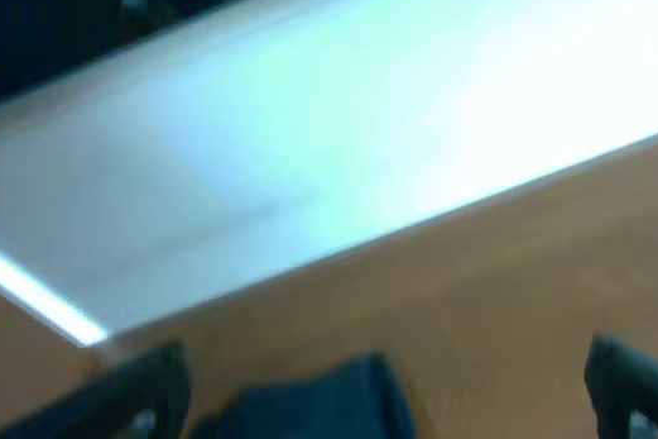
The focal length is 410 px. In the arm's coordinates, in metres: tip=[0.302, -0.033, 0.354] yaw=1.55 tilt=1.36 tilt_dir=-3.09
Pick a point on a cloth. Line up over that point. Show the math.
Cloth: pixel (346, 405)
Spot straight below the gripper: below the image
Offset right in the image ≈ -0.158 m
Offset up in the image ≈ 0.164 m
Image right, in the arm's axes = (cos(yaw), sin(yaw)) = (cos(1.55), sin(1.55)) = (0.021, 1.000)
Image up, in the arm's axes = (-sin(yaw), cos(yaw)) = (-1.000, 0.021)
Move = offset right * image right + offset up * image up = -0.158 * (0.021, 1.000) + 0.164 * (-1.000, 0.021) = (-0.167, -0.155) m
Target = tip + move = (0.302, -0.033) + (-0.167, -0.155) = (0.135, -0.188) m
Distance to move = sqrt((-0.167)^2 + (-0.155)^2) = 0.228 m
Lined up to begin with (within 0.02 m)? 0.228 >= 0.02, so no
